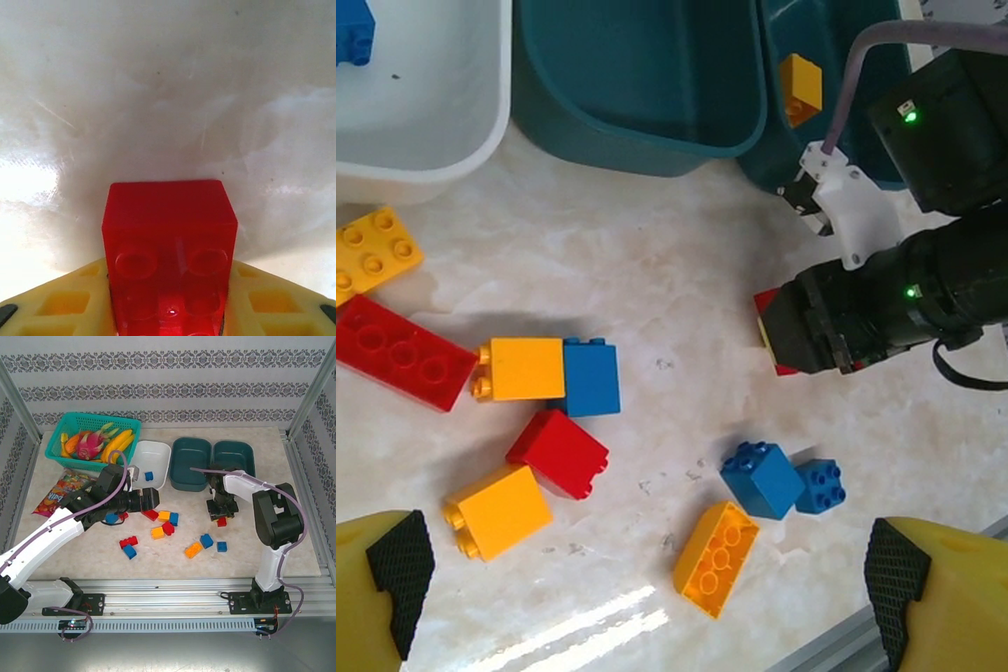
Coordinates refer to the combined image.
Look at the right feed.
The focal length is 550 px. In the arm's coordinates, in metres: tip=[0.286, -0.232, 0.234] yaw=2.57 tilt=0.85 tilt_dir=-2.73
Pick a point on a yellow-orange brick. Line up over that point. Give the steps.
Yellow-orange brick: at (803, 89)
Spot straight below the gripper: (414, 489)
Offset right in the picture ≈ 0.249 m
Offset up in the picture ≈ 0.299 m
Picture right, in the arm's axes = (cos(yaw), sin(yaw)) = (cos(2.57), sin(2.57)) = (-0.841, 0.541)
Picture up, in the arm's axes = (-sin(yaw), cos(yaw)) = (-0.541, -0.841)
Move = offset right * picture right + offset up * picture up = 0.249 * (-0.841, 0.541) + 0.299 * (-0.541, -0.841) = (-0.371, -0.117) m
Goal = tip + move = (0.286, -0.232) + (-0.371, -0.117) = (-0.085, -0.349) m
Length of the move = sqrt((-0.371)^2 + (-0.117)^2) = 0.389 m
Lined up already (within 0.02 m)? 0.389 >= 0.02, so no
